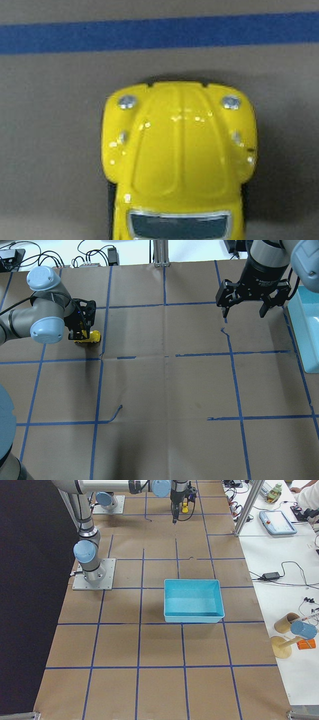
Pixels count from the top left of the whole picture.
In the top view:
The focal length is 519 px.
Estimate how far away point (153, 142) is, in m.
0.159
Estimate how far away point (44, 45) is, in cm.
17.9
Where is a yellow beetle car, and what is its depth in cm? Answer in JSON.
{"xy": [179, 159], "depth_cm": 15.7}
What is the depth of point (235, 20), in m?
0.174
